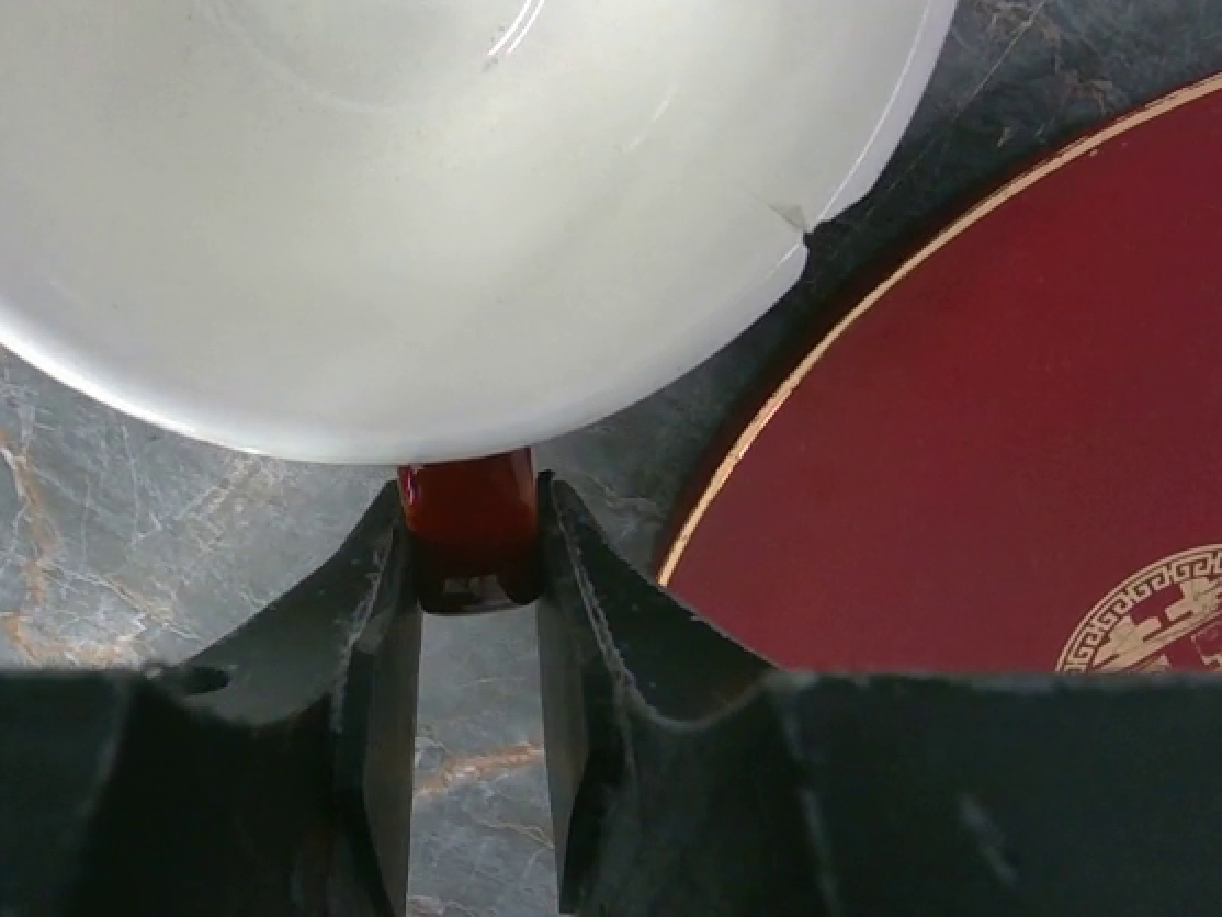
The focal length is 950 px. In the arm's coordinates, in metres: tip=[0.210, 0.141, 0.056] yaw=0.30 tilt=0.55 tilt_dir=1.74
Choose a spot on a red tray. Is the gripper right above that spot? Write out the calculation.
Red tray: at (1104, 369)
Where the gripper would land: (483, 500)
Offset right in the image ≈ 0.137 m
Offset up in the image ≈ 0.004 m
Image right, in the arm's axes = (cos(yaw), sin(yaw)) = (cos(0.30), sin(0.30)) = (0.955, 0.296)
Image up, in the arm's axes = (-sin(yaw), cos(yaw)) = (-0.296, 0.955)
Move = offset right × image right + offset up × image up = 0.137 × (0.955, 0.296) + 0.004 × (-0.296, 0.955) = (0.130, 0.044) m
Goal = tip + move = (0.210, 0.141) + (0.130, 0.044) = (0.340, 0.185) m
Length of the move = √(0.130² + 0.044²) = 0.137 m
Lined up (within 0.02 m)? 0.137 ≥ 0.02, so no
